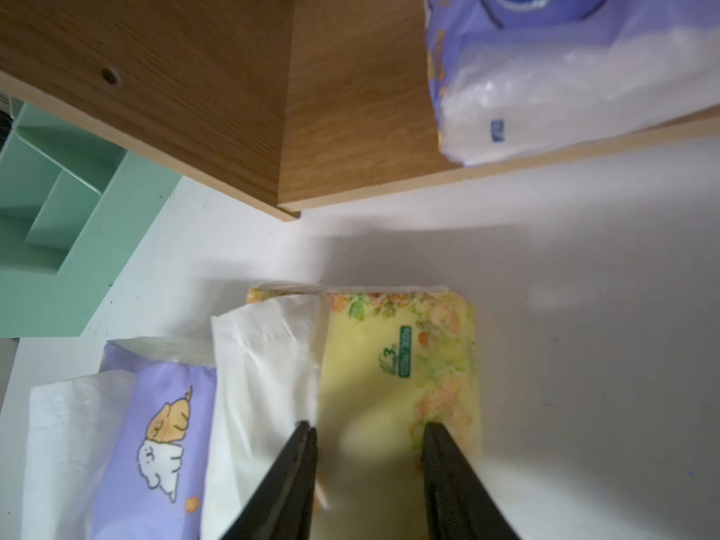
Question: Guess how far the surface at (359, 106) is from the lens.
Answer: It's roughly 16.1 cm from the lens.

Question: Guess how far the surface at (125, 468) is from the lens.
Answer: It's roughly 12.8 cm from the lens.

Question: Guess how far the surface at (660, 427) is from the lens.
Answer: It's roughly 10.1 cm from the lens.

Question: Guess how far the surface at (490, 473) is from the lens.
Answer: It's roughly 12.1 cm from the lens.

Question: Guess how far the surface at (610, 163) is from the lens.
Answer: It's roughly 11.8 cm from the lens.

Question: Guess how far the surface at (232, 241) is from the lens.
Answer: It's roughly 21.8 cm from the lens.

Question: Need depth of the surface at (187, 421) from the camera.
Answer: It's 12.6 cm away.

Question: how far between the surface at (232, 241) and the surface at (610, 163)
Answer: Around 21.5 cm.

